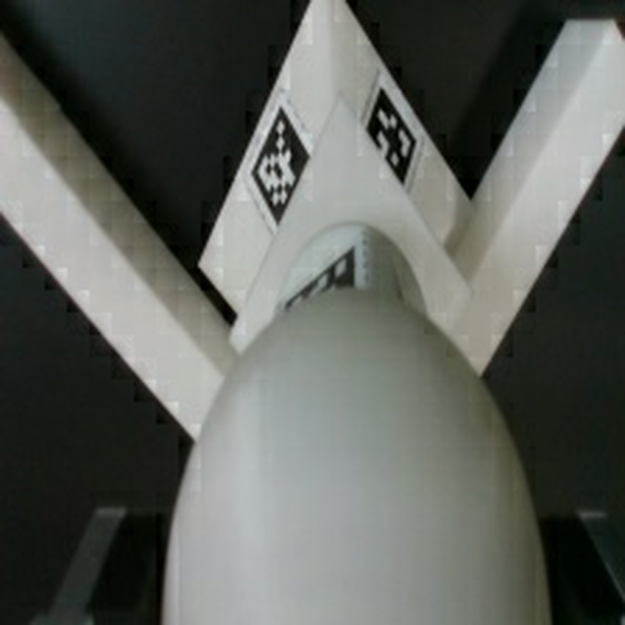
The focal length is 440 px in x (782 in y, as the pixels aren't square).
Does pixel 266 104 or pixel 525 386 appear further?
pixel 525 386

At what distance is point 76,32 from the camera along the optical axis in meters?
0.177

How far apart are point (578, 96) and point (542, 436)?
0.102m

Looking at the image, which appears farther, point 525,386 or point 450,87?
point 525,386

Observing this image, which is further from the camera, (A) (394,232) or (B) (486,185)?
(B) (486,185)

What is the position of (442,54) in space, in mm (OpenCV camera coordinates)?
(52, -59, 184)

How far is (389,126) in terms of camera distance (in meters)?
0.173

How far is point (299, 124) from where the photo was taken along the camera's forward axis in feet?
0.554

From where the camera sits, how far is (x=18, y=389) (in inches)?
8.07

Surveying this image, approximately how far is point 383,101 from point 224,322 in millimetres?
83

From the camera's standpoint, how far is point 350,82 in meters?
0.168

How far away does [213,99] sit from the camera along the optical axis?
18.4 cm

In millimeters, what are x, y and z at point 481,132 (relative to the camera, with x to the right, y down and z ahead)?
(71, -42, 190)

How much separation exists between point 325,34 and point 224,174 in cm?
5.5

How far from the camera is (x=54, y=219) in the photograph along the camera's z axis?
0.161 meters

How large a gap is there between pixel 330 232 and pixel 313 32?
0.063 m

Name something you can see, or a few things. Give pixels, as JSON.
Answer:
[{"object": "bulb", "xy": [350, 433]}]

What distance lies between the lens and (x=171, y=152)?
0.615 feet
